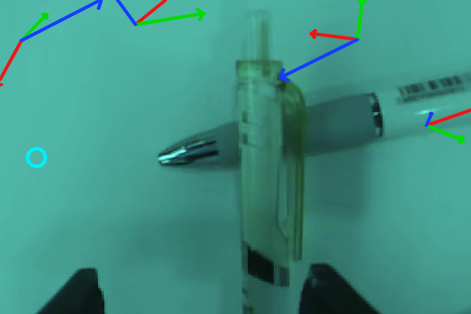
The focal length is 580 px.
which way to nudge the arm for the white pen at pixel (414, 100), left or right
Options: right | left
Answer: right
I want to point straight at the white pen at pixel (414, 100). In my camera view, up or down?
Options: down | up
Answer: up
